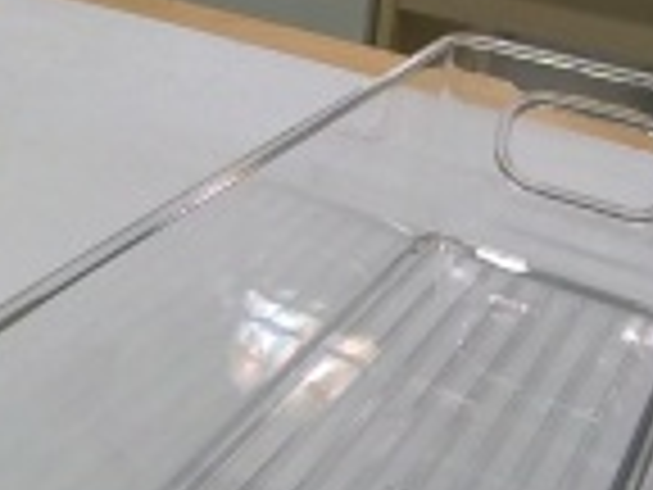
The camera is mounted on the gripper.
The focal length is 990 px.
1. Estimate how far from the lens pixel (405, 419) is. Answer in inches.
That's 10.2 inches.
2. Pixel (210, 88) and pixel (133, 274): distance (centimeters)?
Roughly 25.1 centimeters in a straight line.
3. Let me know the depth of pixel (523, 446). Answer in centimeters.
It's 25.6 centimeters away.
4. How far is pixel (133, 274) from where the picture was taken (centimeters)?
I'd say 20.8 centimeters.
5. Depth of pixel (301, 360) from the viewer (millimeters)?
277 millimeters from the camera.
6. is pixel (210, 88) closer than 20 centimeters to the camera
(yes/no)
no
